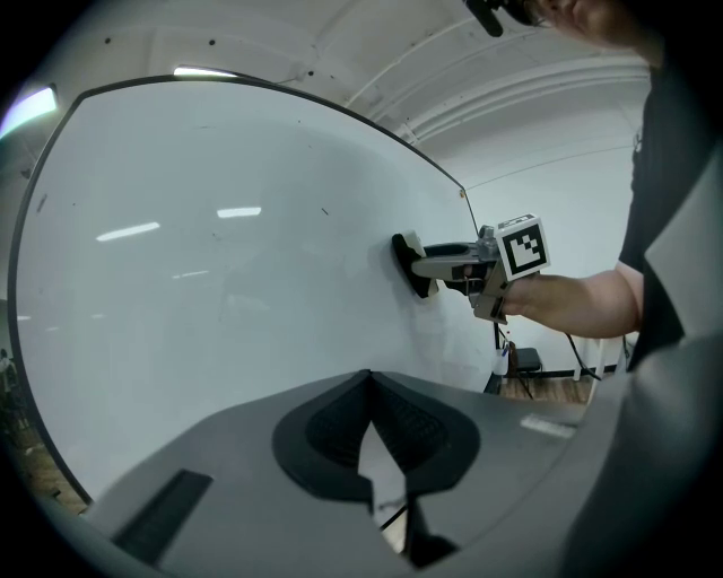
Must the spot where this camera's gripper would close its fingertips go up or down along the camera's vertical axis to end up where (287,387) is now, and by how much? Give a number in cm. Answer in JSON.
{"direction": "down", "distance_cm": 5.2}

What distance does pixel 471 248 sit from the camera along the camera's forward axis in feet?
0.785

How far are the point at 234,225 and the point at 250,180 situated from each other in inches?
2.41

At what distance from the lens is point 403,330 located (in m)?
0.278

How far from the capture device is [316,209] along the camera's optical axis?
0.206 metres

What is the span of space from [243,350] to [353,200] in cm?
24.5

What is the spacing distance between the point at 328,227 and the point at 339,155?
0.483 ft

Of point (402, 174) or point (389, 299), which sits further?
point (402, 174)

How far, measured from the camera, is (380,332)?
0.245 metres

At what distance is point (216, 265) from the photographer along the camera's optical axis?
0.131m

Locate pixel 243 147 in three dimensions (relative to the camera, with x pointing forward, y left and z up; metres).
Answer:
(0.149, 0.149, 0.175)

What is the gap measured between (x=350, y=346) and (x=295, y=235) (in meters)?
0.152

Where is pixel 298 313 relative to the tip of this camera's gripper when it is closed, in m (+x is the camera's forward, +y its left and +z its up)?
(0.067, 0.078, 0.026)

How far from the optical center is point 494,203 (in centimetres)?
143.9

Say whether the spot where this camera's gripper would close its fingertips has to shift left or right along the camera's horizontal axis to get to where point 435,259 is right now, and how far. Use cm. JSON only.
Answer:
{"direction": "right", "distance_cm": 9.6}

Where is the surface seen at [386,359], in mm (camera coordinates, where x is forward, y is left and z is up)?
(247, -35, -109)

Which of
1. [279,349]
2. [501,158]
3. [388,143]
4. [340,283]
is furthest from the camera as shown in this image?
[501,158]

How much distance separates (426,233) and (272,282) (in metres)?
0.342

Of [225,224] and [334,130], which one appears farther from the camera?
[334,130]

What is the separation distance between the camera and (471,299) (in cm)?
24.7

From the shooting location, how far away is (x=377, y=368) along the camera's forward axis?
0.234 metres

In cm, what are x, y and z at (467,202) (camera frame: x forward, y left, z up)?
(70.4, -50.1, 41.6)

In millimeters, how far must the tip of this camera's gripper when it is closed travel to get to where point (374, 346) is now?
129

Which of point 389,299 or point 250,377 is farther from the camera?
point 389,299

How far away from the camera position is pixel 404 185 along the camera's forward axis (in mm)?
352

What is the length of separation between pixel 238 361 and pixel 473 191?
2.276 meters

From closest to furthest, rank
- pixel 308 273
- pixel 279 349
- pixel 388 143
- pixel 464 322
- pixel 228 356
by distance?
pixel 228 356, pixel 279 349, pixel 308 273, pixel 388 143, pixel 464 322
